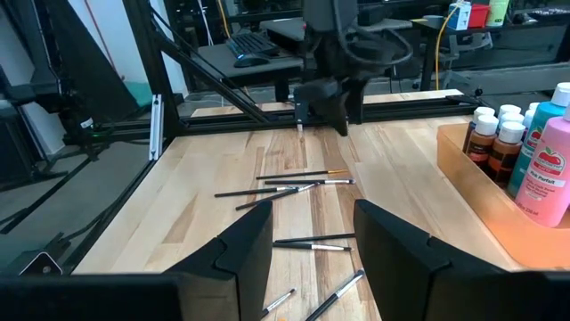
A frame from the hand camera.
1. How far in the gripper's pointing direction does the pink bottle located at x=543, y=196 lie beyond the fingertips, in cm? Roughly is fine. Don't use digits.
Twenty-one centimetres
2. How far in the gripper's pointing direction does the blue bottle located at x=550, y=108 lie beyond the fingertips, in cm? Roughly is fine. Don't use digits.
Twenty-six centimetres
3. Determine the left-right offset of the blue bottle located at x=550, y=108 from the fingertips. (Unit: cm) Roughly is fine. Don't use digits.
Thirty-one centimetres right
